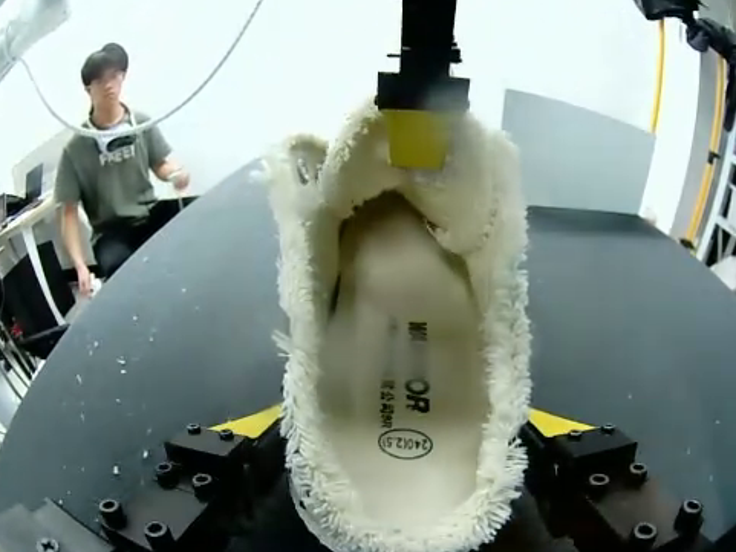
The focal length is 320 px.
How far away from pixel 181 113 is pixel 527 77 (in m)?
1.762

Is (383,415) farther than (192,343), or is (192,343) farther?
(192,343)

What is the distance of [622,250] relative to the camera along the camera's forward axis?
266mm

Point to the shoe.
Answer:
(403,378)

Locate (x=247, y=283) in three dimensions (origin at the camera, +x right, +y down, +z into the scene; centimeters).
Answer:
(-8.6, 0.4, 21.8)

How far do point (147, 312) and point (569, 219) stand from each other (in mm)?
432

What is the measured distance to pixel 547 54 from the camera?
1.209 metres

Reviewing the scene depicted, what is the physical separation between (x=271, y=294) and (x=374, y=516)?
159 mm

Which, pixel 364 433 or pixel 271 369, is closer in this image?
pixel 364 433

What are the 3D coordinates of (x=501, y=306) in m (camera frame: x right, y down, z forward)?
(0.040, 0.009, 0.092)

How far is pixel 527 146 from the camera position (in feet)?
1.048

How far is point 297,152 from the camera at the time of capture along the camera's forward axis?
0.395 ft

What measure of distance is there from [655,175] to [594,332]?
7.570 feet

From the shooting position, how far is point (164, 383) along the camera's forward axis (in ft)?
0.459

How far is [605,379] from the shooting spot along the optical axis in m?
0.130

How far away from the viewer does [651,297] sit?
19.1cm

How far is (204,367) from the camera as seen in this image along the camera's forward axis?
15.0 cm

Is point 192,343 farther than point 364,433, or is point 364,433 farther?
point 192,343
